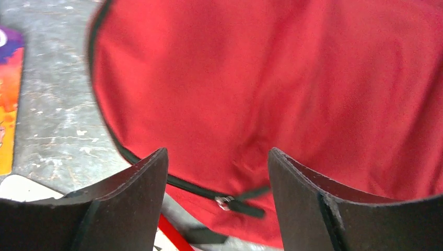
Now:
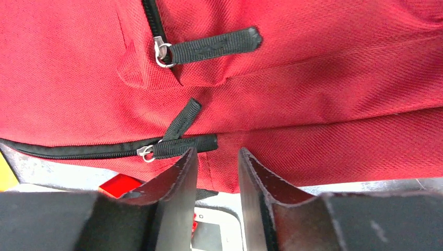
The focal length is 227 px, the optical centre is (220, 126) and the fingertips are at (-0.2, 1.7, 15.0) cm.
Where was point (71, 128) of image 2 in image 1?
[182, 167]
